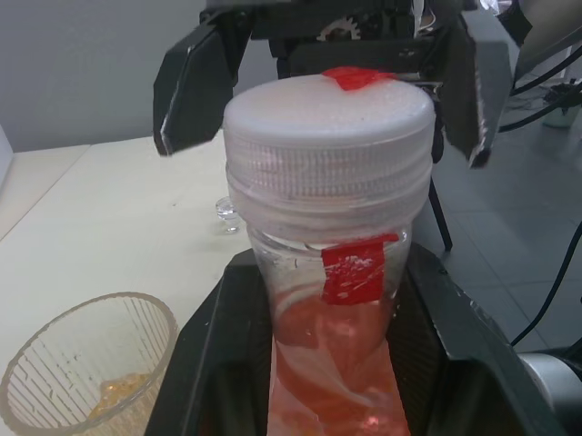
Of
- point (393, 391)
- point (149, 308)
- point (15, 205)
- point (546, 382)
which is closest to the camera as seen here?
point (393, 391)

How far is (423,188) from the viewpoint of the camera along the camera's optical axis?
0.198 ft

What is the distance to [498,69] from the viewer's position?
0.08 m

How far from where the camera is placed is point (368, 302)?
2.60 inches

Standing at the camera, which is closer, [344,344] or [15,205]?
[344,344]

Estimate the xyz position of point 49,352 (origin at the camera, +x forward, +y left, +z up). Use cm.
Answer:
(16.5, 11.2, -6.1)

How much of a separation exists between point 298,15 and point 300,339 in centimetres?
10.8

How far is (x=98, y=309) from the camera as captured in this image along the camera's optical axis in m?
0.18

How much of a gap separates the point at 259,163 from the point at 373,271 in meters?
0.03

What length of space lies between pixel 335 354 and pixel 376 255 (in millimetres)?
25

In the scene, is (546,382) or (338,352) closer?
(338,352)

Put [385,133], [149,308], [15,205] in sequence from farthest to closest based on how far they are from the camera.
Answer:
[15,205]
[149,308]
[385,133]

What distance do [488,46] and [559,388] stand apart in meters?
0.36

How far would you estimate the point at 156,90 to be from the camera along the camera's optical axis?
88 mm

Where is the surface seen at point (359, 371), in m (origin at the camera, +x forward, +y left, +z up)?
(0.077, -0.014, -0.032)

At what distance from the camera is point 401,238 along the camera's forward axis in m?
0.06

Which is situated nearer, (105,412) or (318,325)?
(318,325)

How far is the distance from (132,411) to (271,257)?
0.11m

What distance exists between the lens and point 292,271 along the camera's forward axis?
6.3 centimetres

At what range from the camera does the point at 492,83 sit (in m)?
0.08

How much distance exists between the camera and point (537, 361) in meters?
0.34

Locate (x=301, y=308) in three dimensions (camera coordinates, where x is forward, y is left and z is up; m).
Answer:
(0.068, -0.002, -0.017)
